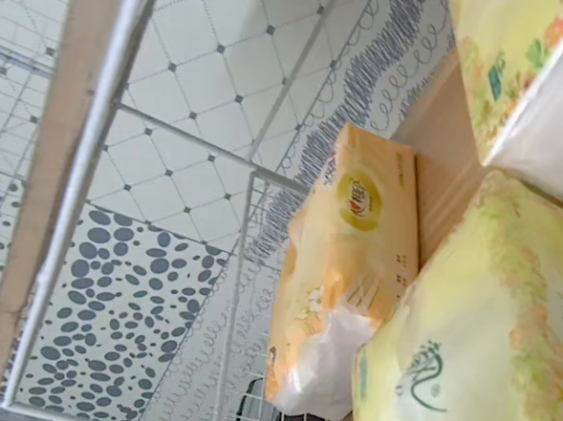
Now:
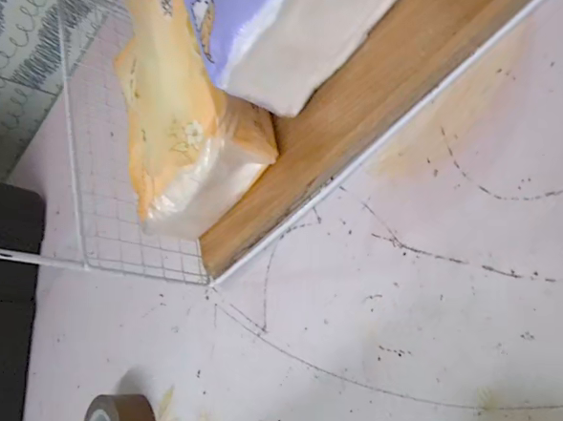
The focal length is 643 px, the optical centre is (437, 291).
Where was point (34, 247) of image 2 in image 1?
out of view
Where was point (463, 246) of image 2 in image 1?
out of view
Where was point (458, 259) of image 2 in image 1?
out of view
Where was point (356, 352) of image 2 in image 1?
out of view
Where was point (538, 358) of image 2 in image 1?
out of view
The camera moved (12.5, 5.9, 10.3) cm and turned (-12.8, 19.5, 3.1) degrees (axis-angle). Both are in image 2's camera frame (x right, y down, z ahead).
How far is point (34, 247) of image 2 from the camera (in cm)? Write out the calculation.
Match in image 1: out of view, so can't triangulate
Depth by eye ≈ 59.2 cm
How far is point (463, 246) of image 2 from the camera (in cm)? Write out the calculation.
Match in image 1: out of view, so can't triangulate
Depth by eye ≈ 29.4 cm
